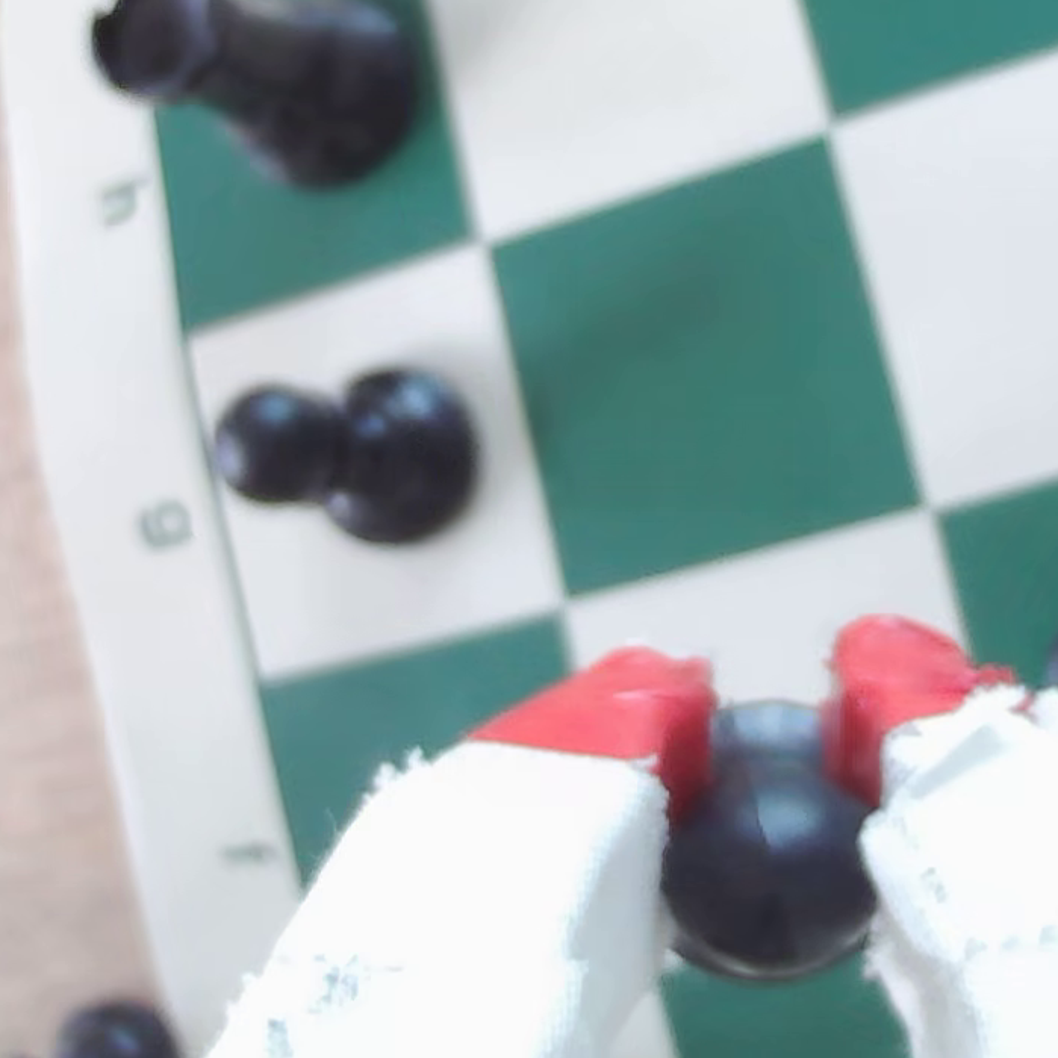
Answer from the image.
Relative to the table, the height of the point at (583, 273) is 0.000 m.
